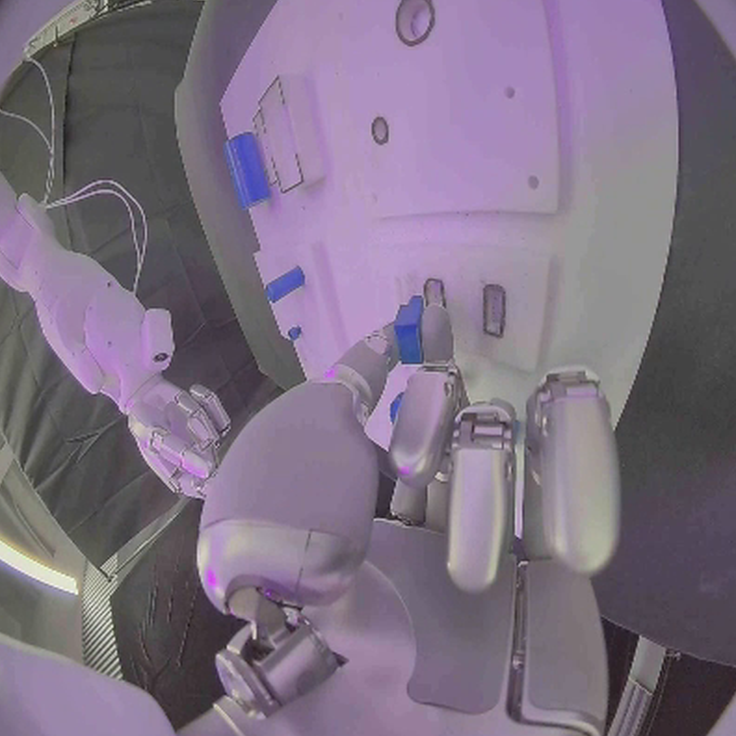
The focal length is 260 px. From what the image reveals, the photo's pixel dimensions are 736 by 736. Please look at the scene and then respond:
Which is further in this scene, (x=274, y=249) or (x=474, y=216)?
(x=274, y=249)

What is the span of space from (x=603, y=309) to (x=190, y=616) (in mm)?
1155

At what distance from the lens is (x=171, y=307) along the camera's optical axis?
33.30 inches

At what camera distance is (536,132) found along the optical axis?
0.068 m

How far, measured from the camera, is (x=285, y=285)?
0.225 meters

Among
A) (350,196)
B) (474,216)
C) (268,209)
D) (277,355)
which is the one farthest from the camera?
(277,355)

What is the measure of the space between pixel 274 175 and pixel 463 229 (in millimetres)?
172

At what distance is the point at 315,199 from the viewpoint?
192 millimetres

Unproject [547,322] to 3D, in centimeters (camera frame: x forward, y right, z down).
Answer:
(10.6, 9.0, -1.9)

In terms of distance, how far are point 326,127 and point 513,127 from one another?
12.8 cm

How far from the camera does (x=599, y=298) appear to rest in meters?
0.082

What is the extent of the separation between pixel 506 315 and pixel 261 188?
0.244 meters

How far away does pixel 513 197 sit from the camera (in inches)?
3.44

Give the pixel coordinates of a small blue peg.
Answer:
(409, 329)

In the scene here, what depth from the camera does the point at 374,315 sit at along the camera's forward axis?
0.203 metres

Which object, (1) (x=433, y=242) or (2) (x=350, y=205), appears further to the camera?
(2) (x=350, y=205)

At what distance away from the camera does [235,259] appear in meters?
0.441

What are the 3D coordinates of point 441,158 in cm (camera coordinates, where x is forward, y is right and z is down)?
(10.2, 3.4, -8.1)
